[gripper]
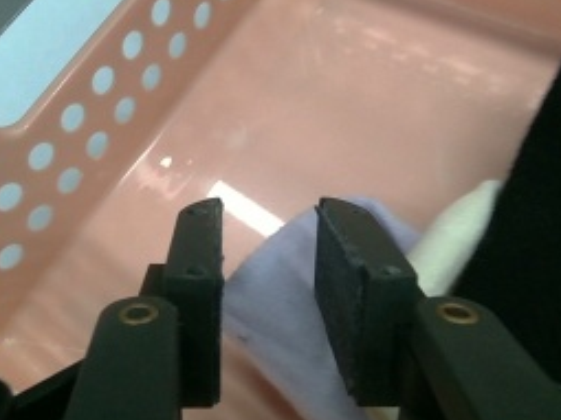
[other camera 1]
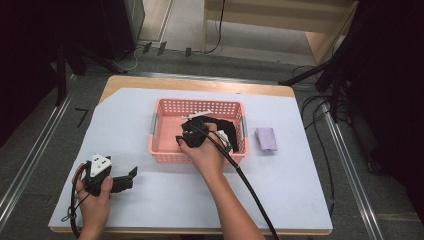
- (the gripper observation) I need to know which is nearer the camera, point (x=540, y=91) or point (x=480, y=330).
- Point (x=480, y=330) is nearer.
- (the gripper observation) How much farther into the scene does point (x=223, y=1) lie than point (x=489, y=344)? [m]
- My estimate is 0.105 m.
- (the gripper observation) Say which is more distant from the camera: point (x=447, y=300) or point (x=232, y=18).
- The more distant is point (x=232, y=18).
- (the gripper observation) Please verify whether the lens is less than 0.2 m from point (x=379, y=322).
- yes
